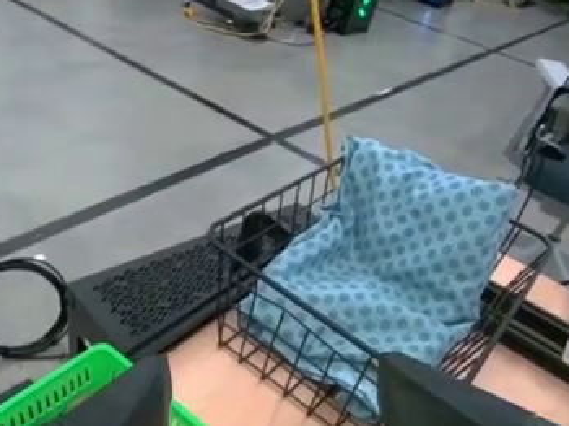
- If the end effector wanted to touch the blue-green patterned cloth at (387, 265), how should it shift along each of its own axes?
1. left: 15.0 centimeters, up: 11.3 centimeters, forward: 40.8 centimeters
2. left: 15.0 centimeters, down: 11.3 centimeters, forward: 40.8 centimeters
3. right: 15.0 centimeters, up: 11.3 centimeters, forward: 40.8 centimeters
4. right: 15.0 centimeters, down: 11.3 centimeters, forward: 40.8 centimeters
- 4.
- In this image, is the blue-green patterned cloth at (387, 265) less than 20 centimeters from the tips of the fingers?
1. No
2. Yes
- 1.
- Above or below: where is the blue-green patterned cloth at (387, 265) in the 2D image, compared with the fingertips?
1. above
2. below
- 1.
